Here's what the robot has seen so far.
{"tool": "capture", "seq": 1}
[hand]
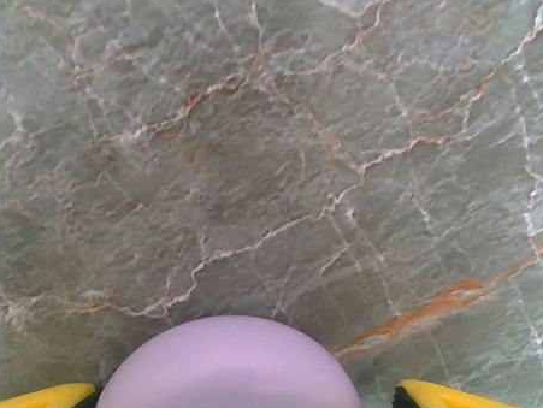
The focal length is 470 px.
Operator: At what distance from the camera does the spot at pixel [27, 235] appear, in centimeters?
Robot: 7.9 centimetres
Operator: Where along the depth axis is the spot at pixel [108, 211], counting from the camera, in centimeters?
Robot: 8.0 centimetres
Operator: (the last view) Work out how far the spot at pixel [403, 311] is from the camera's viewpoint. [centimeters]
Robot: 9.2 centimetres
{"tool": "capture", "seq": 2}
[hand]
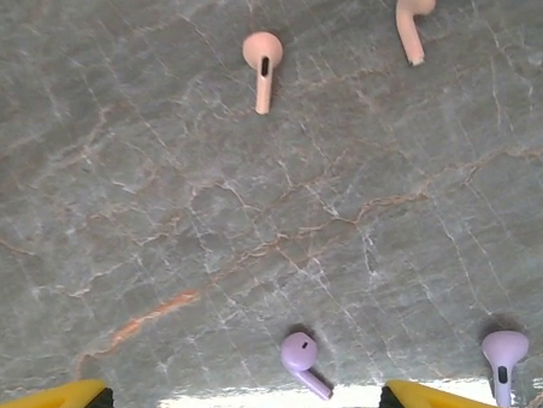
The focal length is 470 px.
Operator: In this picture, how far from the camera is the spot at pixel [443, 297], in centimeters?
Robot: 19.7 centimetres
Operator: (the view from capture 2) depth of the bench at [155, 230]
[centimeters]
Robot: 22.1 centimetres
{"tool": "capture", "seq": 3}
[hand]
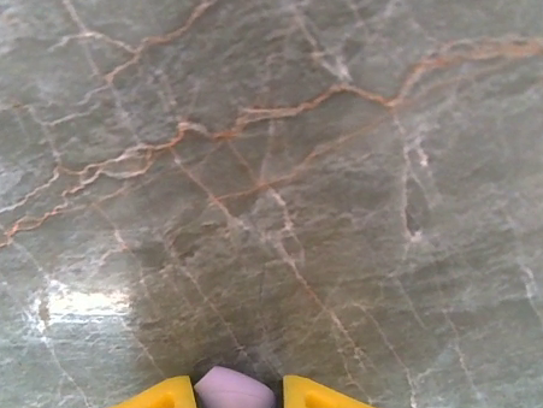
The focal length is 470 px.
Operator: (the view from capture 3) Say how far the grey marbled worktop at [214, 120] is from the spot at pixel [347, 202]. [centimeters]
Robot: 2.6 centimetres
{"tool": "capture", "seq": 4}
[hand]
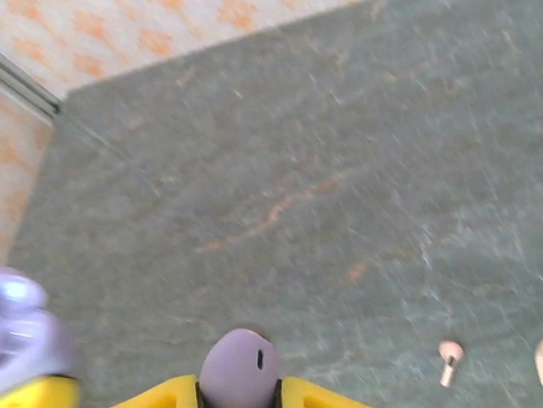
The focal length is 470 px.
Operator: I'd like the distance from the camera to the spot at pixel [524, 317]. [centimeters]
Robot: 35.1 centimetres
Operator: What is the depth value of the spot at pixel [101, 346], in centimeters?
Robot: 52.2 centimetres
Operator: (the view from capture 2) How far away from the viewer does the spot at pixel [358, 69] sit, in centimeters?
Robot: 19.9 centimetres
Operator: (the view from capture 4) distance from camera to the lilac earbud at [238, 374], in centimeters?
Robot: 8.4 centimetres
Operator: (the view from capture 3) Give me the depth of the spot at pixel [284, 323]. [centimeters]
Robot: 8.7 centimetres
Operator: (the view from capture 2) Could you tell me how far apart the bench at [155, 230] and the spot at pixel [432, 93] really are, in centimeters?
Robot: 13.5 centimetres
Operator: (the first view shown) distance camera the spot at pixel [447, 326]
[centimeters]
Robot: 9.4 centimetres
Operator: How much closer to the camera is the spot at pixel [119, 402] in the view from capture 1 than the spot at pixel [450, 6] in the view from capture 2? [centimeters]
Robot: 11.7 centimetres
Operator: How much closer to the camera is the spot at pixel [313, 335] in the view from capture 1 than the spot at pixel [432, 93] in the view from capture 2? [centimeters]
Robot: 10.2 centimetres
